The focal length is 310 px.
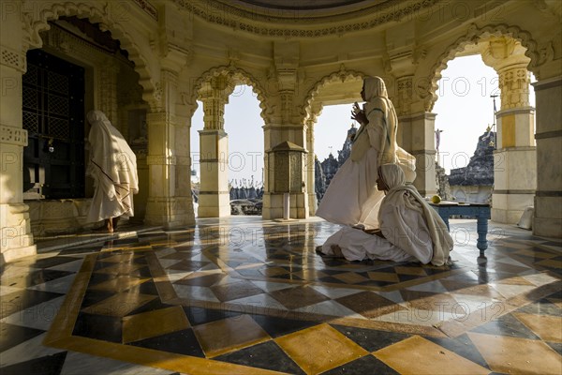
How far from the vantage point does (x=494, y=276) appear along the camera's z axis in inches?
124

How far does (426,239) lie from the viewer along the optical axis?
3736 millimetres

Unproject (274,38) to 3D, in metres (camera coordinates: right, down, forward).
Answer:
(-0.18, -4.50, 9.38)

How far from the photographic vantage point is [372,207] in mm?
4531

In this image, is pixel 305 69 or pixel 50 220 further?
pixel 305 69

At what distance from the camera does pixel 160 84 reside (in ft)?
24.8

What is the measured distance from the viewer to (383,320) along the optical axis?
6.93ft

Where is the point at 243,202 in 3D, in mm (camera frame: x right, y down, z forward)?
(-1875, 764, 15297)

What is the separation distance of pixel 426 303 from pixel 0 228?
4.84m

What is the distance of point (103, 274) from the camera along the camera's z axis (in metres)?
3.29

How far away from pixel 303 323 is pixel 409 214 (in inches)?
88.4

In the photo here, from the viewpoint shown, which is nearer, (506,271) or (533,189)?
(506,271)

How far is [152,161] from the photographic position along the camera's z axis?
7.60 metres

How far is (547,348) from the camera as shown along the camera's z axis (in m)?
1.71

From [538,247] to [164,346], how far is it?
18.2 ft

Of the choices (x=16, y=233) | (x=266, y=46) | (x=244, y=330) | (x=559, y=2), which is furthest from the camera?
(x=266, y=46)

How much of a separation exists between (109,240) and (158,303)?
3.64m

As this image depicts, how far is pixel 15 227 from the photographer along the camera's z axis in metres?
4.02

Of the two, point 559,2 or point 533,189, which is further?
point 533,189

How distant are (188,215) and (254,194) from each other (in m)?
19.0

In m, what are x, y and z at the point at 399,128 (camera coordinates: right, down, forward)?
(3.32, -1.64, 8.67)

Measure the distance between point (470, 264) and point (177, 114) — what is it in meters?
7.17

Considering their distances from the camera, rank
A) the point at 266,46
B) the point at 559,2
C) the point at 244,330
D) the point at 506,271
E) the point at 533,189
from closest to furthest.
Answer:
1. the point at 244,330
2. the point at 506,271
3. the point at 559,2
4. the point at 533,189
5. the point at 266,46
